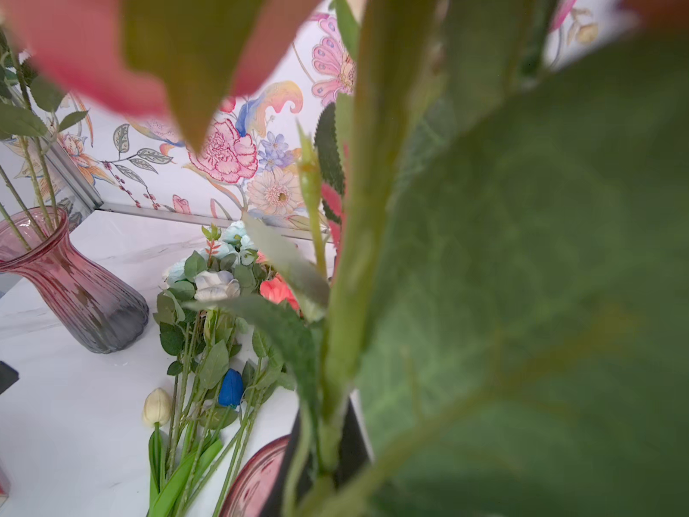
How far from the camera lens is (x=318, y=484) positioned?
65 mm

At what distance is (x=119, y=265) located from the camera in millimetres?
570

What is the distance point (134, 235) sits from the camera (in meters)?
0.627

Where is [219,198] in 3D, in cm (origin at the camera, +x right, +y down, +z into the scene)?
(-27.7, -12.5, 61.3)

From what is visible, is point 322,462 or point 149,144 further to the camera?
point 149,144

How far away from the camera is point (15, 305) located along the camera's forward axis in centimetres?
51.1

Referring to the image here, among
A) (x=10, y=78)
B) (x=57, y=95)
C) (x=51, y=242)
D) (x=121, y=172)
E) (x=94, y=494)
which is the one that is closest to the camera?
(x=10, y=78)

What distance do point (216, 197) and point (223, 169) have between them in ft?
0.269

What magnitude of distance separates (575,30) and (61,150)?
96.5cm

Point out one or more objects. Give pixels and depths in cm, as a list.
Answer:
- white tulip (157, 405): 37.1 cm
- blue tulip (231, 387): 38.4 cm

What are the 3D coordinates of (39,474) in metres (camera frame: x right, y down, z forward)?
(-0.396, 0.262, 0.350)

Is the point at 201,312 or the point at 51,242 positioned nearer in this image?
the point at 51,242

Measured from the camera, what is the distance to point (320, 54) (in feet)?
1.251

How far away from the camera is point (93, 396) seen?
0.410m

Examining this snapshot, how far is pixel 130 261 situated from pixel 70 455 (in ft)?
1.089

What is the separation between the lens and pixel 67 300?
0.369 meters

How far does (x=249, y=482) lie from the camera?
0.571 feet

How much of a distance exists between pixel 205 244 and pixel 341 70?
416 millimetres
